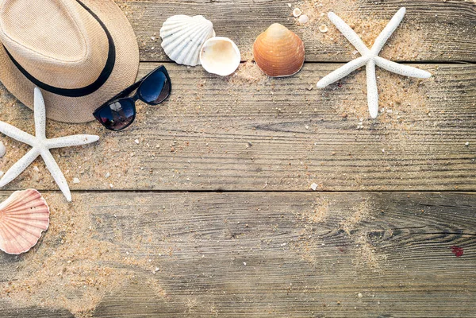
1. will need to grip the white starfish seen at 370,60, how wide is it
I need it in centimeters. No need to be exact.
19 cm
2. will need to grip the orange seashell seen at 278,52, how wide is it
I need it in centimeters. No need to be exact.
8 cm
3. will need to grip the white scallop shell seen at 186,37, how wide is it
I need it in centimeters. No need to be exact.
9 cm
4. Sanity check: how long is the sunglasses really in centimeters? No need to be exact.
13 cm
5. Give an estimate of the overall length of the black sunglasses frame. I need it in centimeters. No need to be exact.
14 cm
